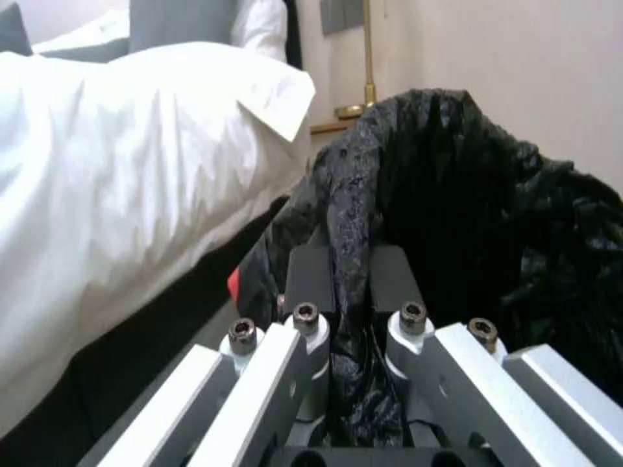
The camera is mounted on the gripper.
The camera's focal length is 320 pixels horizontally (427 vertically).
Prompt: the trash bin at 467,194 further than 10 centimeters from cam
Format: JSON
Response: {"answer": true}

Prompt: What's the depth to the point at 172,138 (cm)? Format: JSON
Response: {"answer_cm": 47.8}

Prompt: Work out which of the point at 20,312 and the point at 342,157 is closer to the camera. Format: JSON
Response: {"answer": "point at 342,157"}

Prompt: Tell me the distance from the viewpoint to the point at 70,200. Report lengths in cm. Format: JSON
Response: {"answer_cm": 32.1}

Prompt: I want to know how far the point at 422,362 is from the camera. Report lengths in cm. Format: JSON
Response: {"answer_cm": 8.9}

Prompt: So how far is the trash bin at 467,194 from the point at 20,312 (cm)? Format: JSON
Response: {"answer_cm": 35.8}

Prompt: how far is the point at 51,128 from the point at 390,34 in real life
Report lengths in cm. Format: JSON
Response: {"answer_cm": 104.9}

